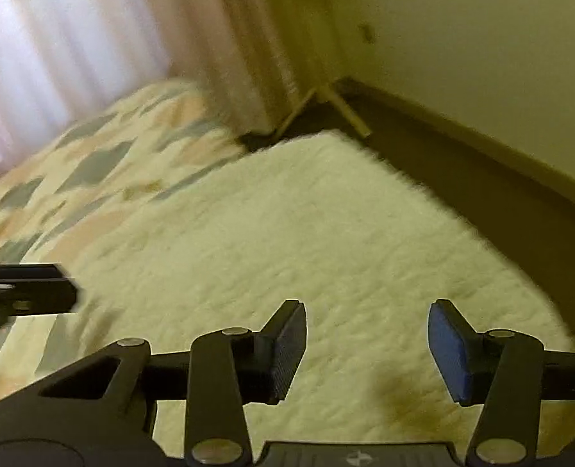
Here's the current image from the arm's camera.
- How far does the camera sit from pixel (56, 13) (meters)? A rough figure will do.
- 1.5 meters
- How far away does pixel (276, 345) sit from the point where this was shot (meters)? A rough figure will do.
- 0.1 meters
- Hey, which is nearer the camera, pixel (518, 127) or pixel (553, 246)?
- pixel (553, 246)
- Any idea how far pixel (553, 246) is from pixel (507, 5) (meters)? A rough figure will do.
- 0.6 meters
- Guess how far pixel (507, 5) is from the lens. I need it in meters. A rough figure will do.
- 1.0 meters
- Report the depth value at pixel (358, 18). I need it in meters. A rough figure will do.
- 1.7 meters
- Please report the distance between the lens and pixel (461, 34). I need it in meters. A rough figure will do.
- 1.2 meters
